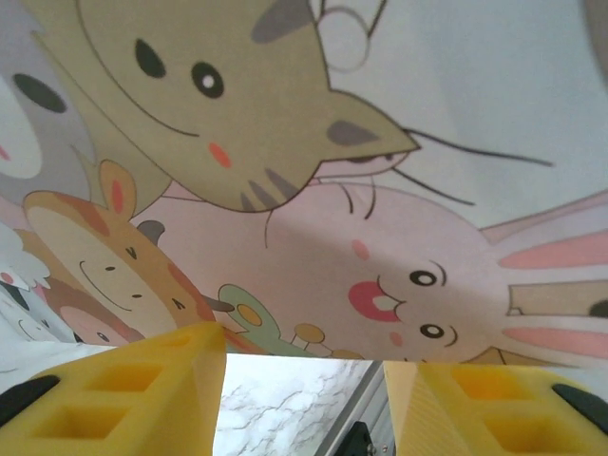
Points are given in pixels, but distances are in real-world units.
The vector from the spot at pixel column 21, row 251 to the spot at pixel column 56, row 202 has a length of 4.2 centimetres.
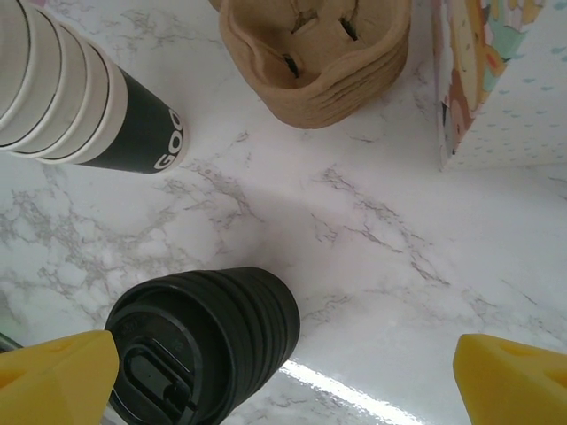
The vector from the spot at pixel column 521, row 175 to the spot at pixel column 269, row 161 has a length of 18.7 centimetres.
